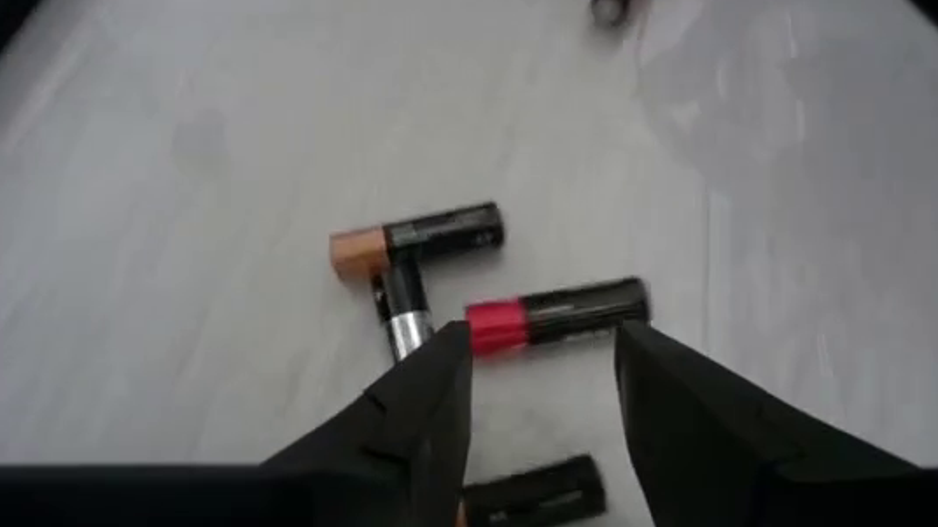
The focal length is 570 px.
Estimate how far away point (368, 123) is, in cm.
18.7
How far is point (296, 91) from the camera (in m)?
0.194
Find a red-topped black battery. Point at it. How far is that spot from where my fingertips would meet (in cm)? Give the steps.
Where the fingertips would meet: at (539, 347), depth ≈ 11.0 cm
Red-topped black battery: at (550, 316), depth ≈ 14.7 cm
Forward = object depth - fingertip depth = 14.7 - 11.0 = 3.7 cm
Right of the fingertips ≈ 0.6 cm
Down from the fingertips ≈ -0.2 cm
Distance = sqrt(forward^2 + right^2 + down^2) = sqrt(3.7^2 + 0.6^2 + (-0.2)^2) = 3.8 cm
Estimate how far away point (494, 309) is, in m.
0.147
